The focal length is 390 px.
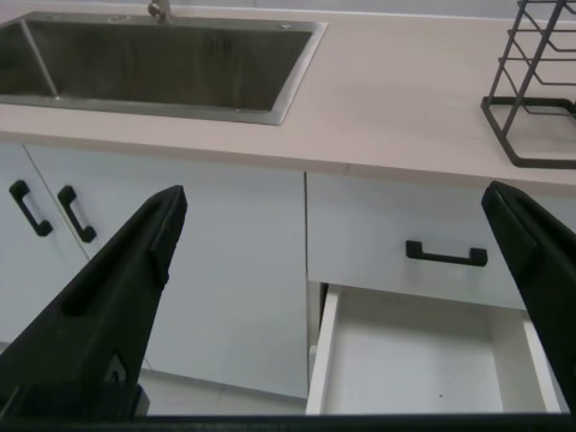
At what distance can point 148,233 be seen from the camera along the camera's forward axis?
10.6cm

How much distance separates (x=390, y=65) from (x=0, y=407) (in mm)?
667

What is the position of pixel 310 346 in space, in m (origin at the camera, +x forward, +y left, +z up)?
(0.703, -0.040, -0.235)

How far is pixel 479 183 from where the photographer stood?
40.4 cm

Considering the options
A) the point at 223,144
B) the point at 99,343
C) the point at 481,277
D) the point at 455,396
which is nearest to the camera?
the point at 99,343

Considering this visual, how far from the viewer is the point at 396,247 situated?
51.0 cm

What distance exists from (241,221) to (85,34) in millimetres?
623

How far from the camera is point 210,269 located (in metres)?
0.62

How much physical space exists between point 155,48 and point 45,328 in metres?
0.88

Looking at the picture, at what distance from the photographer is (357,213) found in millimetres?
485

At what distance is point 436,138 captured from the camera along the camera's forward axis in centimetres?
45.6

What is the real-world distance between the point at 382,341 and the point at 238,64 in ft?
2.02

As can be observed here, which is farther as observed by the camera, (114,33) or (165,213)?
(114,33)

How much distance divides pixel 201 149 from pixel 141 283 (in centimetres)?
37.1

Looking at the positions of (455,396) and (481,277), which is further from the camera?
(455,396)

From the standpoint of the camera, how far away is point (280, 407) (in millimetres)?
915

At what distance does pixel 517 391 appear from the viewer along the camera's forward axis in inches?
21.98

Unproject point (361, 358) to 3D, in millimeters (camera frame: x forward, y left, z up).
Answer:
(670, -127, -246)

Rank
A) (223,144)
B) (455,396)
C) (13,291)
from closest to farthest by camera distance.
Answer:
(223,144)
(455,396)
(13,291)

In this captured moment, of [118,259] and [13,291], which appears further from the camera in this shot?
[13,291]

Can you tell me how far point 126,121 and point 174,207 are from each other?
435 millimetres

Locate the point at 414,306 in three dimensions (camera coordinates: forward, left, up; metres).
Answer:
(0.737, -0.241, -0.173)

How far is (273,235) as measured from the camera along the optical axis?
0.54 meters
